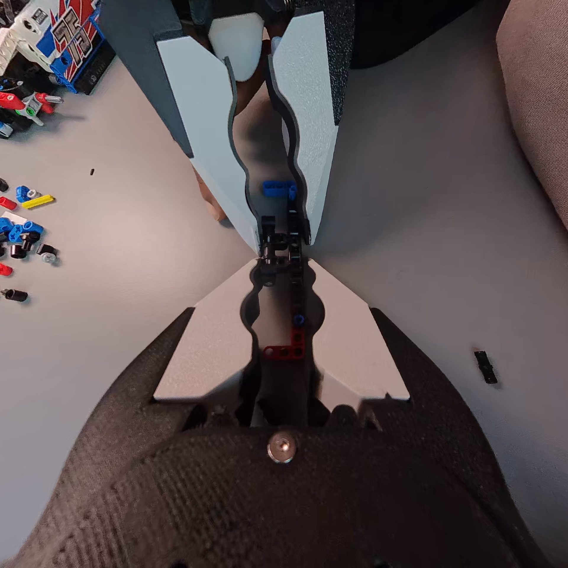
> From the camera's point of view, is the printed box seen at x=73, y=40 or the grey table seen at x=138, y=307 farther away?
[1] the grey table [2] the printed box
[2]
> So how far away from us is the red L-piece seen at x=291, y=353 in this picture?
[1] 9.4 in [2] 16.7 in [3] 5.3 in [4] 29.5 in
[3]
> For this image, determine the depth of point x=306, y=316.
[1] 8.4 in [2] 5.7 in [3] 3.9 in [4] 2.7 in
[2]
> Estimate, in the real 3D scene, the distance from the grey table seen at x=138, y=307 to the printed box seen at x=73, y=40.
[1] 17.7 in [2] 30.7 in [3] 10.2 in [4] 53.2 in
[3]
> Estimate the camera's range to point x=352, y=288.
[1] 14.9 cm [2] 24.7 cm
[1]
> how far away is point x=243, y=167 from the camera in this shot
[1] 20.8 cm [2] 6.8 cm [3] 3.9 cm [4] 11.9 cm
[4]
